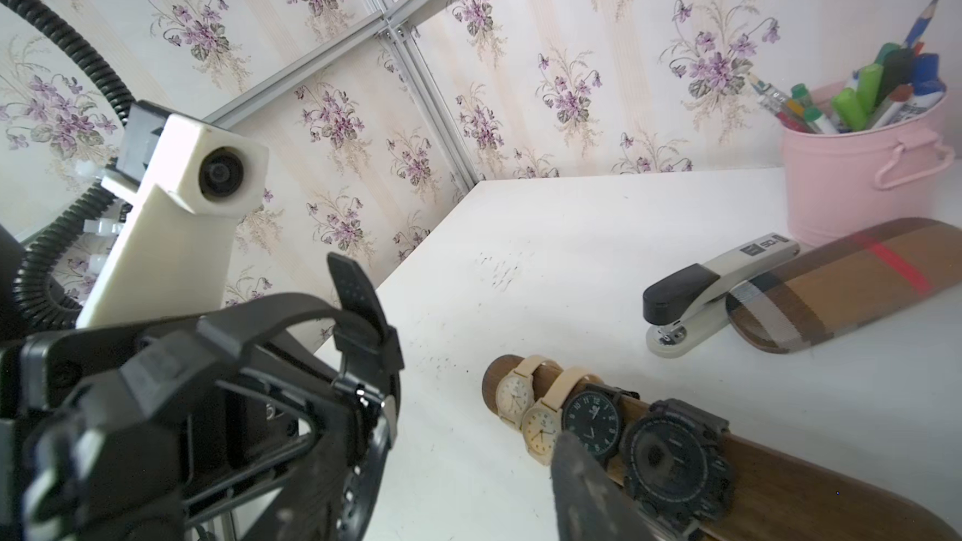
Input: fingers to the black watch at x=680, y=474 how far
Give it in cm. Number only.
Output: 17.5
